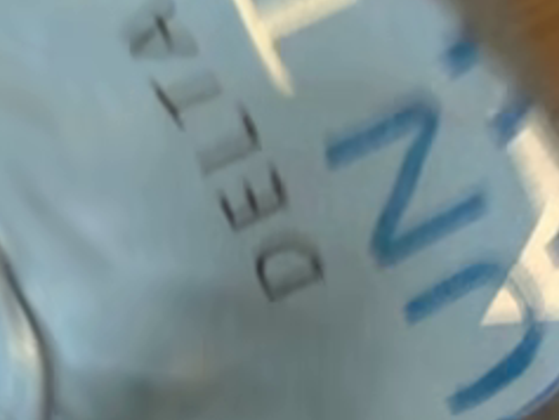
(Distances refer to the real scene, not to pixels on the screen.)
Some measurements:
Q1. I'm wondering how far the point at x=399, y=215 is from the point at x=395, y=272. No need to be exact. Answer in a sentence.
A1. The distance of the point at x=395, y=272 from the point at x=399, y=215 is about 13mm.

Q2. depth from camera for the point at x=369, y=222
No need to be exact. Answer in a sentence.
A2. From the look of it, the point at x=369, y=222 is 183mm from the camera.

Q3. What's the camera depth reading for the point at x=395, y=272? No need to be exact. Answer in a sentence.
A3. The estimated depth of the point at x=395, y=272 from the camera is 185mm.

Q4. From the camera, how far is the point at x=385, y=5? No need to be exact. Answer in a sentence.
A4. The distance between the lens and the point at x=385, y=5 is 185mm.

